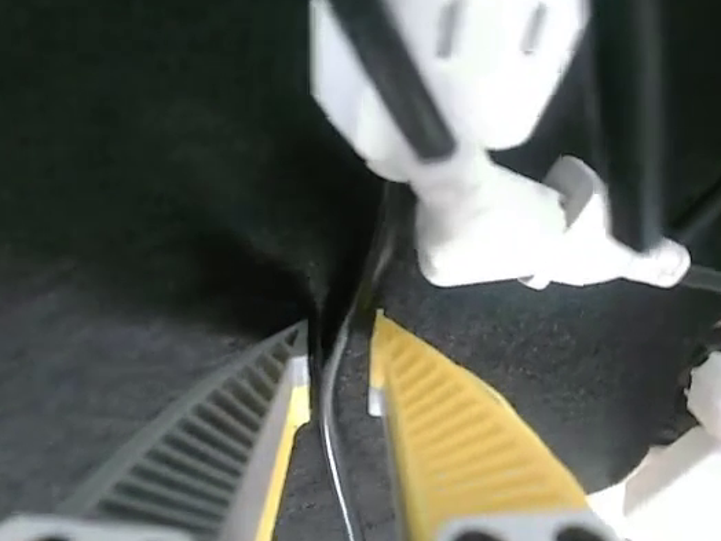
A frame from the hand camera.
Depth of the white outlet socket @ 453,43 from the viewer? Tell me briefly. The white outlet socket @ 453,43 is at a depth of 69 mm.
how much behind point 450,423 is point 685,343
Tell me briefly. Depth-wise, point 685,343 exceeds point 450,423 by 92 mm.
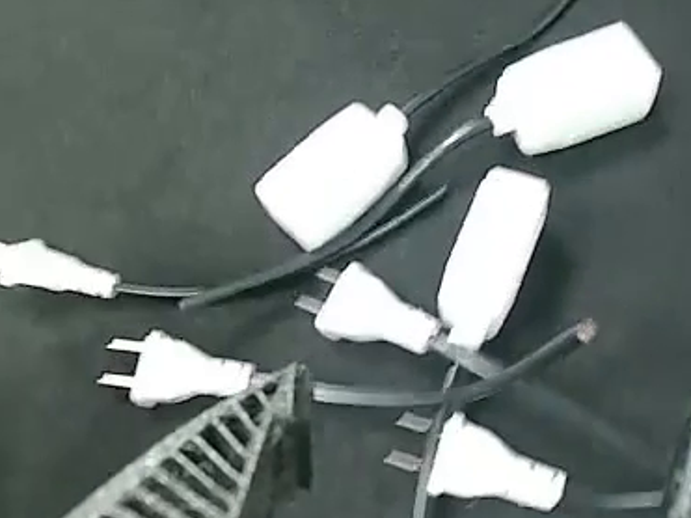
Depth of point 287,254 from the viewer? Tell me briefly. Point 287,254 is at a depth of 304 mm.
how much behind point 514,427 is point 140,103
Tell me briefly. Depth-wise, point 140,103 exceeds point 514,427 by 81 mm.
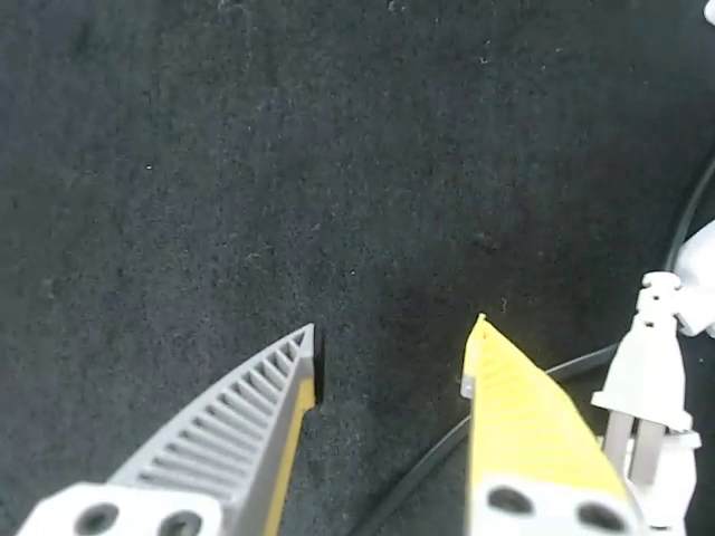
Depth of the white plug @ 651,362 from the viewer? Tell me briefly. The white plug @ 651,362 is at a depth of 126 mm.
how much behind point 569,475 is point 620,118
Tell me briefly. Depth-wise, point 620,118 exceeds point 569,475 by 73 mm.
